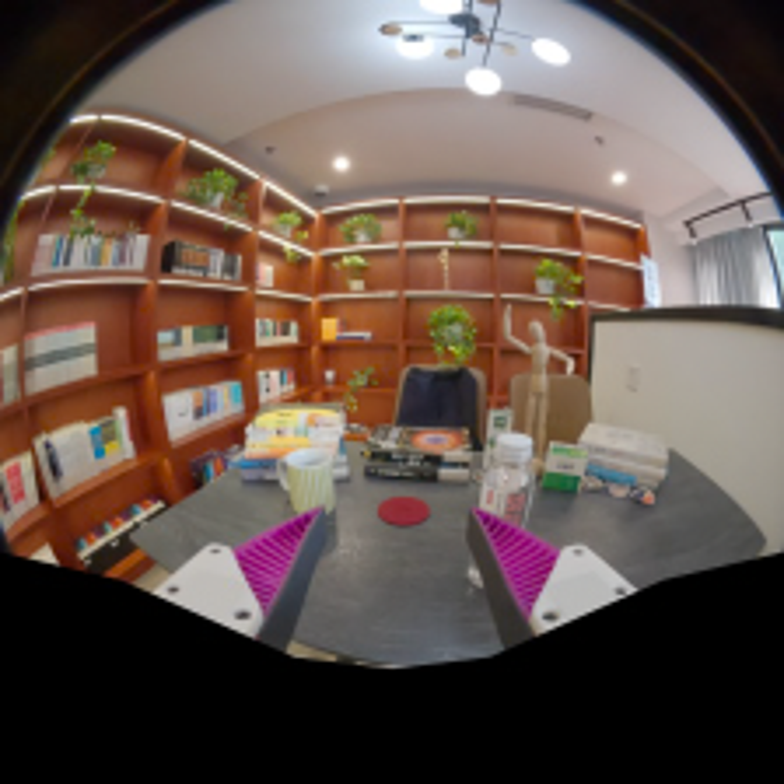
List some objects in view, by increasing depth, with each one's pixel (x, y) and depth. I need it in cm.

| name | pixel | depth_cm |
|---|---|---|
| clear plastic bottle | [509, 477] | 27.7 |
| striped mug | [306, 474] | 44.5 |
| red round coaster | [397, 509] | 49.4 |
| green and white box | [565, 463] | 50.7 |
| wooden mannequin figure | [537, 348] | 56.1 |
| chair | [568, 411] | 115.4 |
| green potted plant | [215, 187] | 122.3 |
| chair | [432, 393] | 125.0 |
| green potted plant | [558, 281] | 208.4 |
| green potted plant | [288, 222] | 212.5 |
| green potted plant | [460, 225] | 223.5 |
| green potted plant | [292, 253] | 228.5 |
| green potted plant | [453, 341] | 232.2 |
| green potted plant | [358, 229] | 240.8 |
| green potted plant | [355, 267] | 256.7 |
| wooden bookshelf | [327, 295] | 262.1 |
| green potted plant | [362, 379] | 281.2 |

